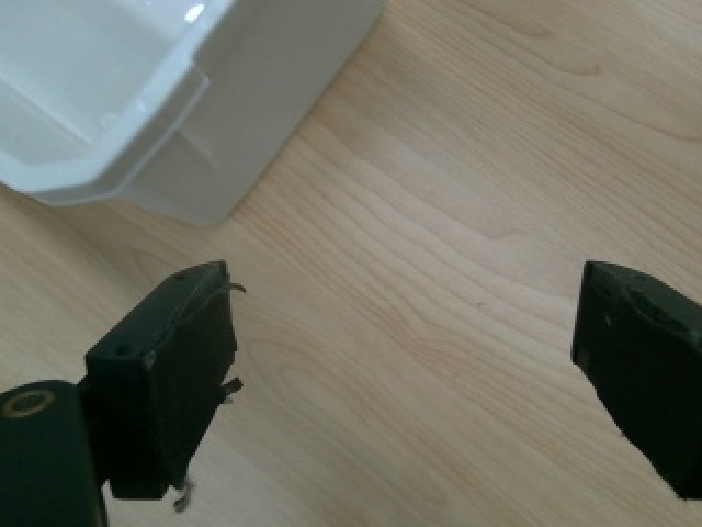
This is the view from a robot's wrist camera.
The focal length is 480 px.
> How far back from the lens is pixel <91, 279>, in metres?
0.248
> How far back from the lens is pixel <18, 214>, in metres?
0.253
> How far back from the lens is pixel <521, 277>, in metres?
0.239
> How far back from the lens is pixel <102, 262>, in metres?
0.249
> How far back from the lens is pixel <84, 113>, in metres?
0.255
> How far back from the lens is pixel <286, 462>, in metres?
0.236
